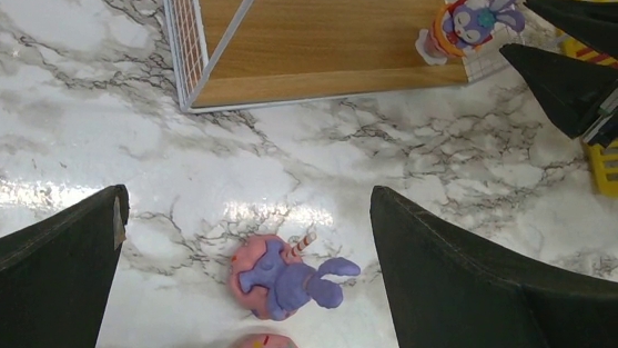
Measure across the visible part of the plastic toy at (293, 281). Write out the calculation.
Actual size ≈ 4.9 cm
Opposite edges: (291, 314), (297, 243)
Size in pixels = √((297 − 291)² + (314 − 243)²) = 71 px
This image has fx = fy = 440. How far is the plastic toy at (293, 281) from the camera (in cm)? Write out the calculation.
Depth = focal length × actual size ÷ size in pixels = 440 × 4.9 ÷ 71 = 30.4 cm
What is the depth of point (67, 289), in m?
0.107
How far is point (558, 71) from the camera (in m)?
0.325
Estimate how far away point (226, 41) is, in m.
0.238
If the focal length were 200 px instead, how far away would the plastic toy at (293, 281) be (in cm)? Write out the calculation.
Depth = focal length × actual size ÷ size in pixels = 200 × 4.9 ÷ 71 = 13.8 cm
